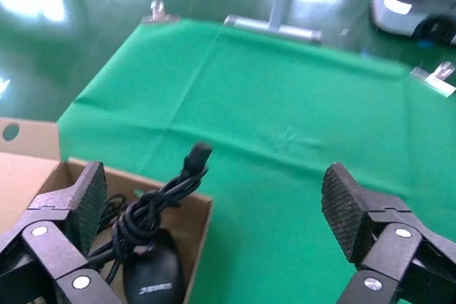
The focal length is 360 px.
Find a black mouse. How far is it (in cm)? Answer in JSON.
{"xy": [154, 278], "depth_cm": 34.9}
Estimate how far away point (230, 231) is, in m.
0.428
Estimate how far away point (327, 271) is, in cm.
40.3
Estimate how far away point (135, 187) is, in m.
0.412
